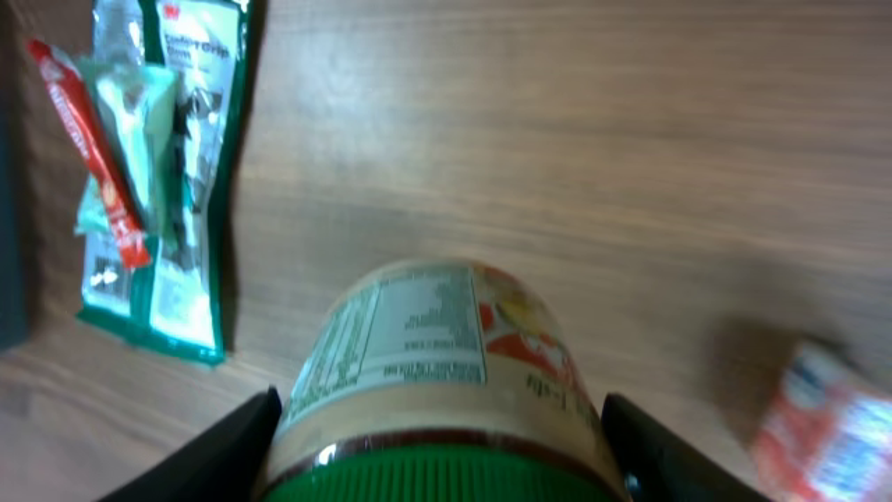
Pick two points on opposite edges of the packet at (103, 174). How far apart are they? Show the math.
Physical size ≈ 14.7 cm
Edges: (47, 45), (143, 265)
Apparent size = √((143 - 47)² + (265 - 45)²) = 240 px
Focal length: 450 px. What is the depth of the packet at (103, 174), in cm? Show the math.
Depth = focal length × physical size / apparent size = 450 × 14.7 / 240 = 27.6 cm
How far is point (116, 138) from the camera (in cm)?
29.0
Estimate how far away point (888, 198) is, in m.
0.200
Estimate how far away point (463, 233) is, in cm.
26.7
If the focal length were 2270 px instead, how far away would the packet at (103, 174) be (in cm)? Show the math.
Depth = focal length × physical size / apparent size = 2270 × 14.7 / 240 = 139.0 cm
